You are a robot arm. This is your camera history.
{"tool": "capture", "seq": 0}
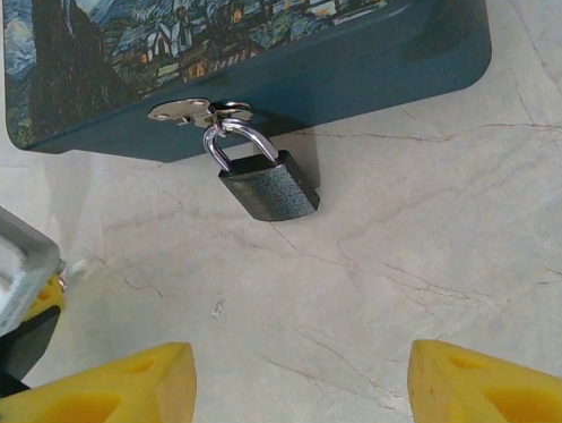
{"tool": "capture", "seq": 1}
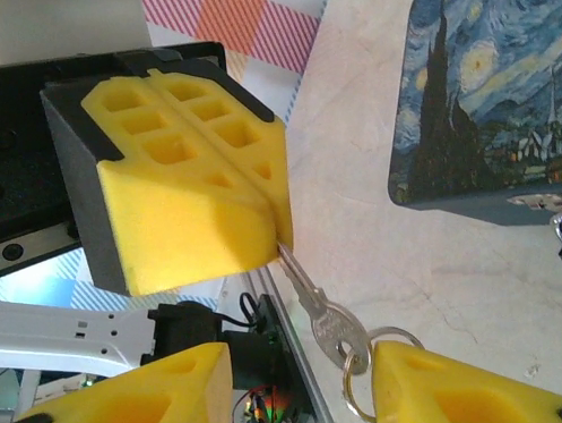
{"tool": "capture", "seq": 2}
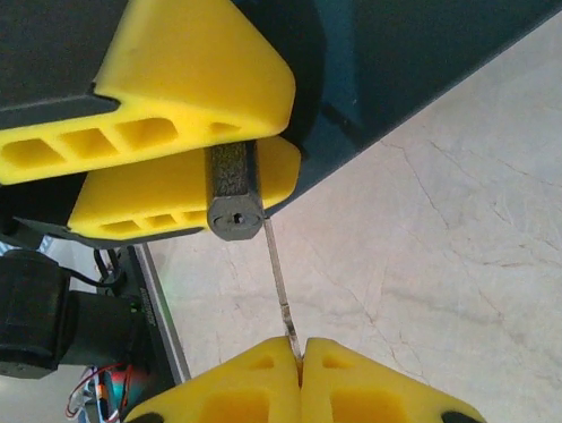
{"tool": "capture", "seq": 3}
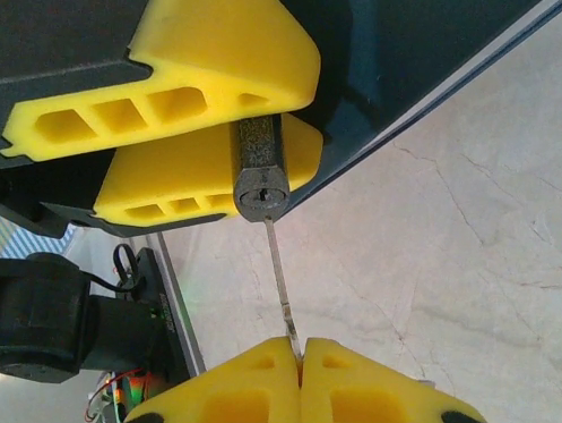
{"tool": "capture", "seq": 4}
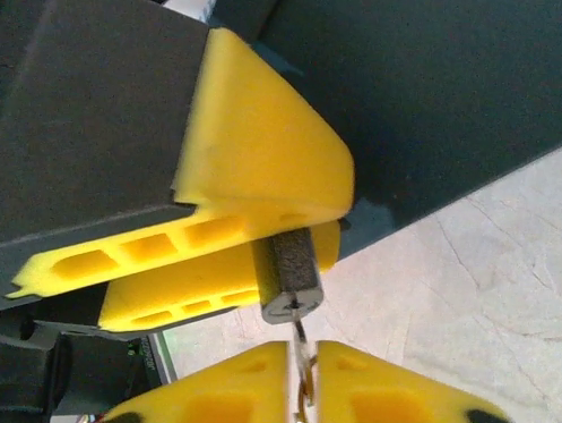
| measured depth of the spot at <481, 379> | 19.7 cm |
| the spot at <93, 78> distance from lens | 7.5 cm |
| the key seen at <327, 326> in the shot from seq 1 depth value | 9.5 cm |
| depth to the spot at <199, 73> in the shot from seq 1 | 13.1 cm |
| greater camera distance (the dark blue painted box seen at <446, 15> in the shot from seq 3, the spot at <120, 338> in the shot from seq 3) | The spot at <120, 338> in the shot from seq 3 |
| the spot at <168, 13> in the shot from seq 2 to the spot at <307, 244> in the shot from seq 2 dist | 23.2 cm |
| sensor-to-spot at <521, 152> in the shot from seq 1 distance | 16.2 cm |
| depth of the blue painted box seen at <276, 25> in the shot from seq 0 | 10.6 cm |
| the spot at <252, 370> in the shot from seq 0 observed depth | 20.1 cm |
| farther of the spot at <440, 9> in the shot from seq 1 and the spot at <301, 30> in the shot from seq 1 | The spot at <301, 30> in the shot from seq 1 |
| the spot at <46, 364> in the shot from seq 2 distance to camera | 34.6 cm |
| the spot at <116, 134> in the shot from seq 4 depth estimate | 7.1 cm |
